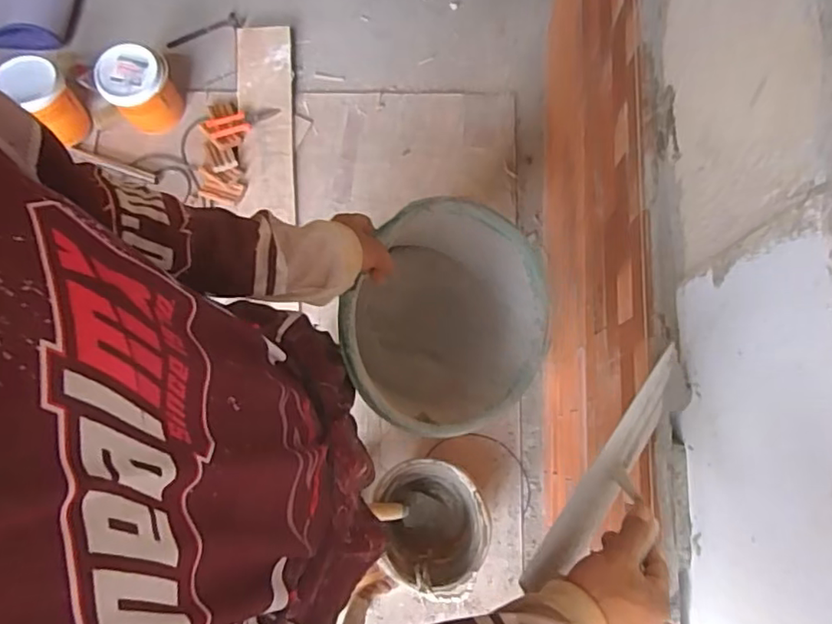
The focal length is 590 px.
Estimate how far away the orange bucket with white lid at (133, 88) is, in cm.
150.7
